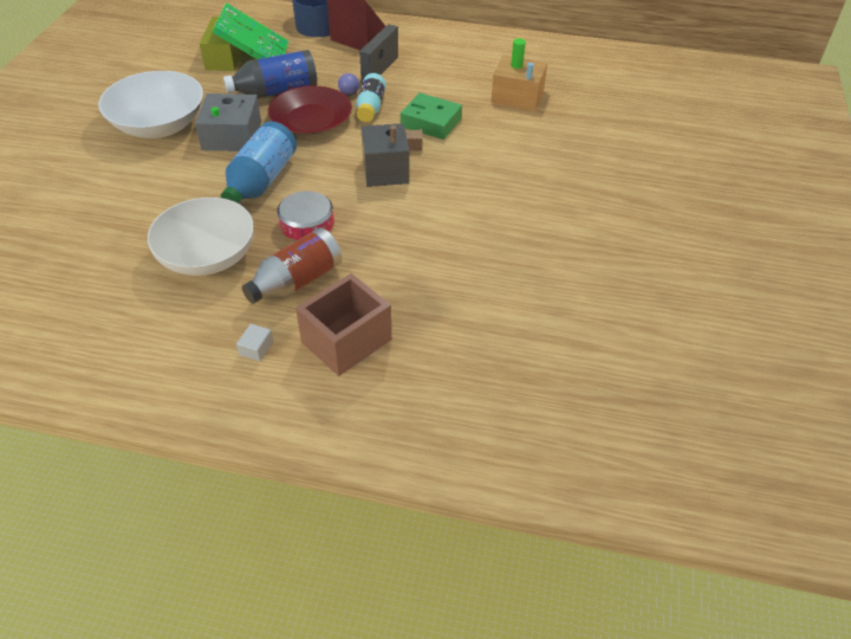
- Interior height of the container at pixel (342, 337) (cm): 6
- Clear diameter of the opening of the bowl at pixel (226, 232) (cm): 15
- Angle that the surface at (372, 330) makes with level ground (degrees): 90
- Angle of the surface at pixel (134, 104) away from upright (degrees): 47
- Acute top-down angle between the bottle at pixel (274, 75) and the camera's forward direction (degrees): 67
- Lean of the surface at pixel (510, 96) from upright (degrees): 0
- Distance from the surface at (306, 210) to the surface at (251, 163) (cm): 12
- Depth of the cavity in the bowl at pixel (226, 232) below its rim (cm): 4
